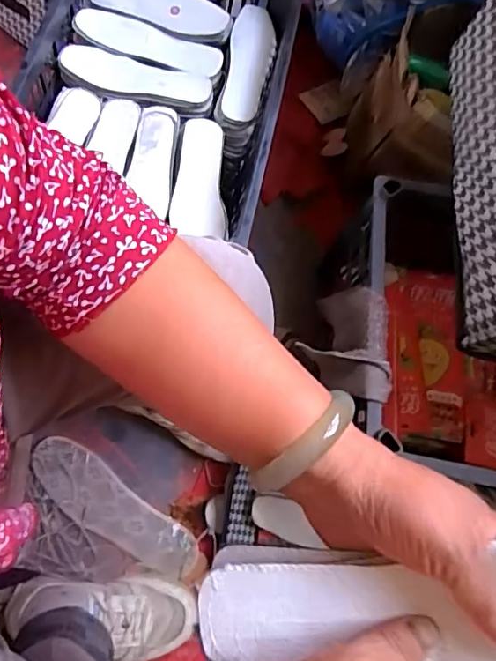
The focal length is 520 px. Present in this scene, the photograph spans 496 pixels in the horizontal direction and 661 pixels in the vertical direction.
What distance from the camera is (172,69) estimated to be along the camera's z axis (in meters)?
0.723

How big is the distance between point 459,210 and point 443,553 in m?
0.457

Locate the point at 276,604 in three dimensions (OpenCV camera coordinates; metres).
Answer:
(0.009, 0.144, 0.311)

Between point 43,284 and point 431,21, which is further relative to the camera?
point 431,21

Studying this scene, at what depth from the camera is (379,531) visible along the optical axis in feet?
0.947

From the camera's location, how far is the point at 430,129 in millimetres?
723

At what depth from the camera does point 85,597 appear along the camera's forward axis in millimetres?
636

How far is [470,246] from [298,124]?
514mm

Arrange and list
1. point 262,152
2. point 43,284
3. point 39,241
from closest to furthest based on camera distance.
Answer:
point 39,241, point 43,284, point 262,152

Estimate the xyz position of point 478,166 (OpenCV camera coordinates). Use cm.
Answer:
(24.0, -18.6, 59.5)

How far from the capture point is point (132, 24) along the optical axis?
0.730 m

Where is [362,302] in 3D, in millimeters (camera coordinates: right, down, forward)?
(121, -40, 625)

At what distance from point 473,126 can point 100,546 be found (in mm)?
715

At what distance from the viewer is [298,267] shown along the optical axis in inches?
35.60

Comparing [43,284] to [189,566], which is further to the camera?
[189,566]

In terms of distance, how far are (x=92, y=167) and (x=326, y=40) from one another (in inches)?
32.12

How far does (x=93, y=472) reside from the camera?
0.756 metres

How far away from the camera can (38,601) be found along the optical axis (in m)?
0.638

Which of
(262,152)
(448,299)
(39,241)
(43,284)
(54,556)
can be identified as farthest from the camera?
(448,299)

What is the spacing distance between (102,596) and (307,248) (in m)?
0.585

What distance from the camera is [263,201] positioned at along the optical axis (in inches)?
37.53

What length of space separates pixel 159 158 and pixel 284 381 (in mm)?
515

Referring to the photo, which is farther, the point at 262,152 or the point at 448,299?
the point at 448,299
